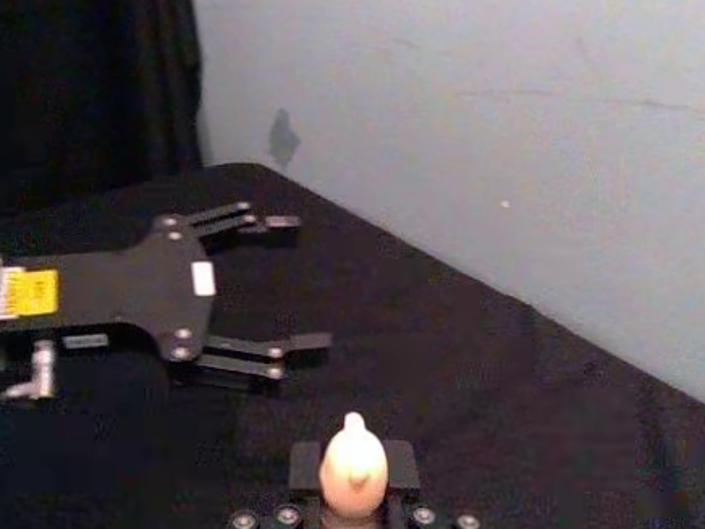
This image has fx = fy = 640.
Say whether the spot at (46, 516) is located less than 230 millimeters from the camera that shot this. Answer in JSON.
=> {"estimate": false}
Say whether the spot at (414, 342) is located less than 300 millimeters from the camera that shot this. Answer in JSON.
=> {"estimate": false}
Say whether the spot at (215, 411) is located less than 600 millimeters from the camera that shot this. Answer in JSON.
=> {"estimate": true}
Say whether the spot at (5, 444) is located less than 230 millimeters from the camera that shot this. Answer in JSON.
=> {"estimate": false}
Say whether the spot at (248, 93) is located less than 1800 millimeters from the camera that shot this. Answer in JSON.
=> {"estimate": true}
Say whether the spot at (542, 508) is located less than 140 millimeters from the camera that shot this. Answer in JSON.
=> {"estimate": false}
